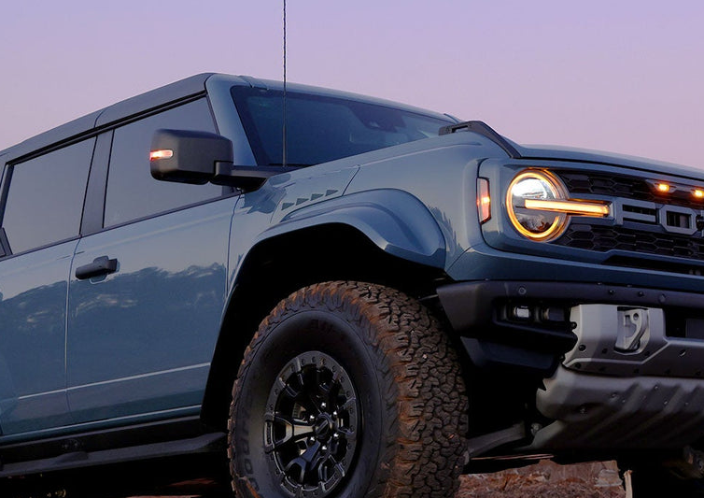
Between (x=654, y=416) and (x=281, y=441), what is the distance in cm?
140

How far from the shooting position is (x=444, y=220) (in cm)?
447

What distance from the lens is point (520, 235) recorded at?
439cm

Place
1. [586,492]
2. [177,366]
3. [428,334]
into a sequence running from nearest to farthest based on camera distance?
[428,334]
[177,366]
[586,492]

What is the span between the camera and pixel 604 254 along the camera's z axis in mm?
4501

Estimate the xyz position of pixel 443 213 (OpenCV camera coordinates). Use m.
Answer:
(0.33, -0.13, 4.48)

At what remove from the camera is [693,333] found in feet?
15.3

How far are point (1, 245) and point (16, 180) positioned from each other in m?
0.38

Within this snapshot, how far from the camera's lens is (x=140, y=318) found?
5.71m

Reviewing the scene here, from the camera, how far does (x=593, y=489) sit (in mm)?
12147

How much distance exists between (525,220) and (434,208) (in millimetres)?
334

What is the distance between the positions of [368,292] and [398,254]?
7.7 inches

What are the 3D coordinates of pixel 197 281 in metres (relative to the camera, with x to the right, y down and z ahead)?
(-0.66, 0.14, 5.40)

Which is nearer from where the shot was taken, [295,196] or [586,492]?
[295,196]

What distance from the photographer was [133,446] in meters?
5.81

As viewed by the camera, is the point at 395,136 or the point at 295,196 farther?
the point at 395,136

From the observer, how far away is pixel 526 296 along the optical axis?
4.29 m

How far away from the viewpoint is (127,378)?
5765 millimetres

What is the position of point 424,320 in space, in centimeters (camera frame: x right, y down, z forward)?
(26, 25, 444)

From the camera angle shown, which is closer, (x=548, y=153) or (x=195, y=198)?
(x=548, y=153)

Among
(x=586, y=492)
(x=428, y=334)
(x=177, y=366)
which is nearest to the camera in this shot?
(x=428, y=334)

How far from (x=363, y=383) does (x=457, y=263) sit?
532mm

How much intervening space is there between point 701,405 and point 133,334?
2552 mm
